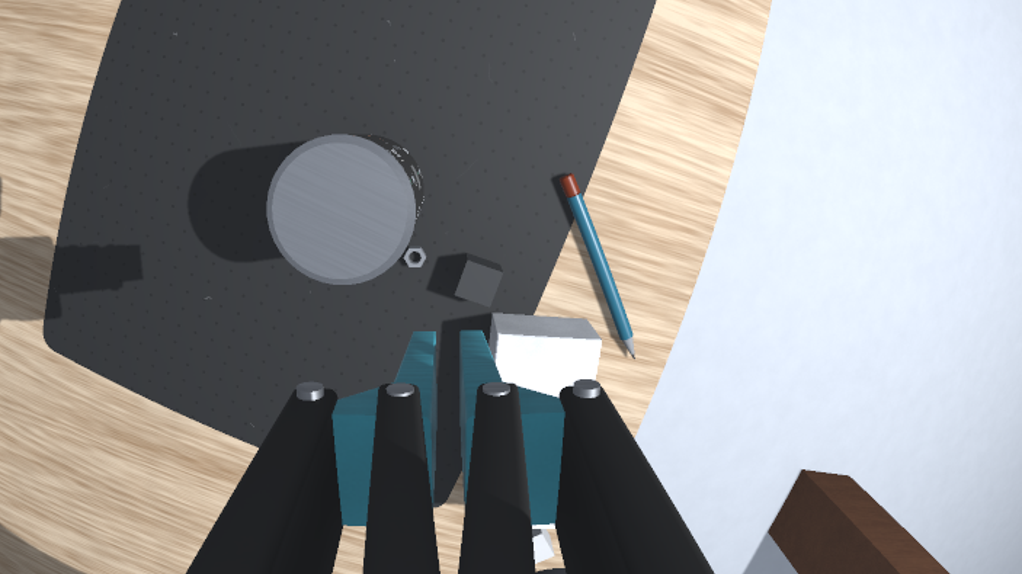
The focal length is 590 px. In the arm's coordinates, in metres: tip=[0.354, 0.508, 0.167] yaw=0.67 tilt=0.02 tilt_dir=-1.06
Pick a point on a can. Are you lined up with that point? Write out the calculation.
Can: at (345, 207)
Where the gripper would land: (447, 220)
Offset right in the image ≈ -0.048 m
Offset up in the image ≈ 0.023 m
Image right, in the arm's axes = (cos(yaw), sin(yaw)) = (cos(0.67), sin(0.67)) = (0.784, 0.621)
Image up, in the arm's axes = (-sin(yaw), cos(yaw)) = (-0.621, 0.784)
Move = offset right × image right + offset up × image up = -0.048 × (0.784, 0.621) + 0.023 × (-0.621, 0.784) = (-0.052, -0.012) m
Goal = tip + move = (0.354, 0.508) + (-0.052, -0.012) = (0.302, 0.496) m
Distance to move = √((-0.052)² + (-0.012)²) = 0.053 m
Lined up (within 0.02 m)? 0.053 ≥ 0.02, so no
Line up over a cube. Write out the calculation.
Cube: at (477, 279)
Where the gripper would land: (447, 220)
Offset right in the image ≈ 0.019 m
Offset up in the image ≈ -0.034 m
Image right, in the arm's axes = (cos(yaw), sin(yaw)) = (cos(0.67), sin(0.67)) = (0.784, 0.621)
Image up, in the arm's axes = (-sin(yaw), cos(yaw)) = (-0.621, 0.784)
Move = offset right × image right + offset up × image up = 0.019 × (0.784, 0.621) + (-0.034) × (-0.621, 0.784) = (0.036, -0.015) m
Goal = tip + move = (0.354, 0.508) + (0.036, -0.015) = (0.390, 0.493) m
Distance to move = √(0.036² + (-0.015)²) = 0.039 m
Lined up to begin with (within 0.02 m)? 0.039 ≥ 0.02, so no
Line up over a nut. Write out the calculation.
Nut: at (415, 263)
Where the gripper would land: (447, 220)
Offset right in the image ≈ -0.022 m
Offset up in the image ≈ -0.027 m
Image right, in the arm's axes = (cos(yaw), sin(yaw)) = (cos(0.67), sin(0.67)) = (0.784, 0.621)
Image up, in the arm's axes = (-sin(yaw), cos(yaw)) = (-0.621, 0.784)
Move = offset right × image right + offset up × image up = -0.022 × (0.784, 0.621) + (-0.027) × (-0.621, 0.784) = (0.000, -0.035) m
Goal = tip + move = (0.354, 0.508) + (0.000, -0.035) = (0.354, 0.473) m
Distance to move = √(0.000² + (-0.035)²) = 0.035 m
Lined up to begin with (within 0.02 m)? 0.035 ≥ 0.02, so no
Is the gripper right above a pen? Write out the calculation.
Pen: at (598, 259)
Where the gripper would land: (447, 220)
Offset right in the image ≈ 0.100 m
Offset up in the image ≈ -0.025 m
Image right, in the arm's axes = (cos(yaw), sin(yaw)) = (cos(0.67), sin(0.67)) = (0.784, 0.621)
Image up, in the arm's axes = (-sin(yaw), cos(yaw)) = (-0.621, 0.784)
Move = offset right × image right + offset up × image up = 0.100 × (0.784, 0.621) + (-0.025) × (-0.621, 0.784) = (0.094, 0.042) m
Goal = tip + move = (0.354, 0.508) + (0.094, 0.042) = (0.448, 0.550) m
Distance to move = √(0.094² + 0.042²) = 0.103 m
Lined up (within 0.02 m)? 0.103 ≥ 0.02, so no
